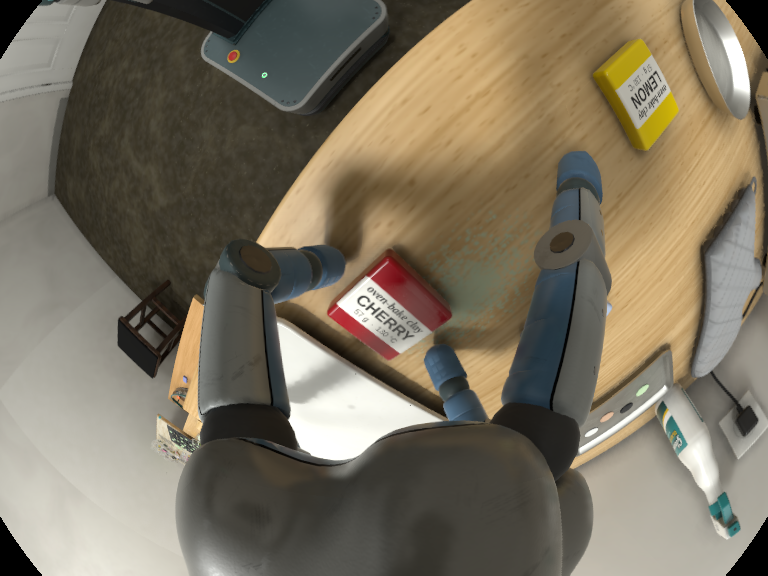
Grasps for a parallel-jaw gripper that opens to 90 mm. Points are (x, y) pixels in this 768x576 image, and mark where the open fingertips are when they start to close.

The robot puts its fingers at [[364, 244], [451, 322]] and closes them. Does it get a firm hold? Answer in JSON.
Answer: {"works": true}

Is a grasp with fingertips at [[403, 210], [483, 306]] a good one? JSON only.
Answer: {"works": false, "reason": "misses"}

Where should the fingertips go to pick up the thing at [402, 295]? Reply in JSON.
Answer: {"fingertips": [[341, 264], [429, 339]]}

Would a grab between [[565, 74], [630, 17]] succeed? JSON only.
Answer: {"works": false, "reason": "misses"}

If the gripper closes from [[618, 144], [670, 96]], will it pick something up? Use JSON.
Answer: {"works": true}

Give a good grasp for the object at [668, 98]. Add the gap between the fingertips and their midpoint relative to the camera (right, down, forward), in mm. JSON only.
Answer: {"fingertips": [[600, 39], [659, 142]], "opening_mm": 77, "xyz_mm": [152, -118, 79]}

